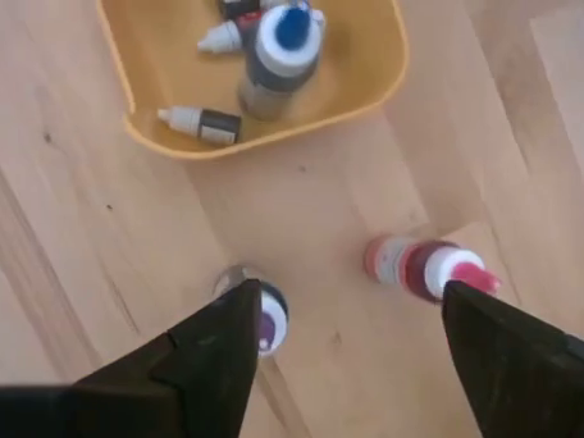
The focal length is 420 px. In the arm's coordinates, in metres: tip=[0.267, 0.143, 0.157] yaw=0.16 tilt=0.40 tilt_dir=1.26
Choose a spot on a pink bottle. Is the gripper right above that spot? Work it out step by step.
Pink bottle: at (432, 270)
Spot straight below the gripper: (288, 257)
Error right in the picture ≈ 0.063 m
Error up in the picture ≈ -0.001 m
Picture right, in the arm's axes = (cos(yaw), sin(yaw)) = (cos(0.16), sin(0.16)) = (0.987, 0.159)
Picture up, in the arm's axes = (-sin(yaw), cos(yaw)) = (-0.159, 0.987)
Move = error right × picture right + error up × picture up = 0.063 × (0.987, 0.159) + (-0.001) × (-0.159, 0.987) = (0.062, 0.009) m
Target = tip + move = (0.267, 0.143) + (0.062, 0.009) = (0.329, 0.152) m
Length of the move = √(0.062² + 0.009²) = 0.063 m
Lined up (within 0.02 m)? 0.063 ≥ 0.02, so no
